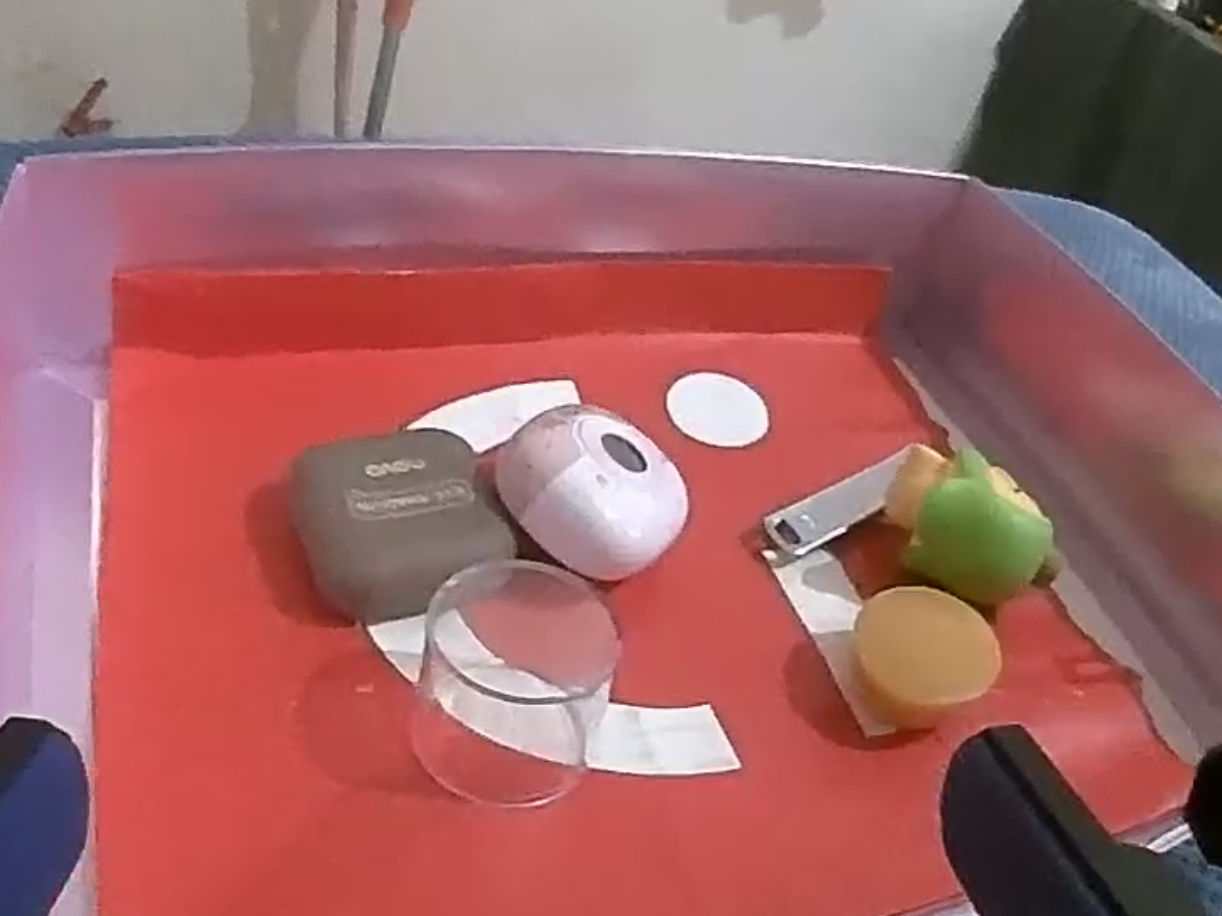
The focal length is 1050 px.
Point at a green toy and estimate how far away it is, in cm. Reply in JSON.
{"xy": [974, 529], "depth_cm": 24.5}
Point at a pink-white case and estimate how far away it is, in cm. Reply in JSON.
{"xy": [595, 487], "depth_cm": 24.0}
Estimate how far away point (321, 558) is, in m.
0.23
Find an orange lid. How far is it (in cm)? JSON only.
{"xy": [923, 651], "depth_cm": 22.5}
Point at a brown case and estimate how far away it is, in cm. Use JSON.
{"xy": [389, 516], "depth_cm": 23.7}
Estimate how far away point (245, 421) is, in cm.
27.8
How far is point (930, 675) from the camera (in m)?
0.22
